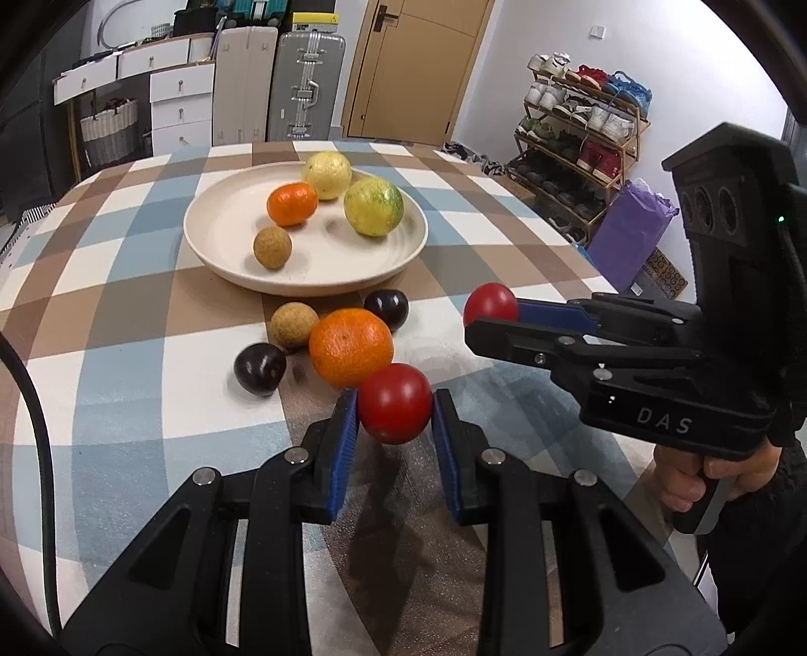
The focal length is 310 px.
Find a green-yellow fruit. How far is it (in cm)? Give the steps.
Pixel: (373, 207)
Opposite edges: (349, 222), (399, 189)
Size in the image = sqrt((399 - 349)^2 + (222 - 189)^2) = 60 px
Actual size: about 5.2 cm
Depth = focal length * actual size / size in the image = 310 * 5.2 / 60 = 26.9 cm
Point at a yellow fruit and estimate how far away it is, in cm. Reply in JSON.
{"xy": [327, 174], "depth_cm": 28.3}
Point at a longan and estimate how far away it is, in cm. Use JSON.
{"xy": [294, 324], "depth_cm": 17.2}
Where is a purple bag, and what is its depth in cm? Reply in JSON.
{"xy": [628, 232], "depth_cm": 114.6}
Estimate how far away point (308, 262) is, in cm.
24.1
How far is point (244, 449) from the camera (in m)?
0.136
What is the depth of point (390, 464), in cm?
15.0
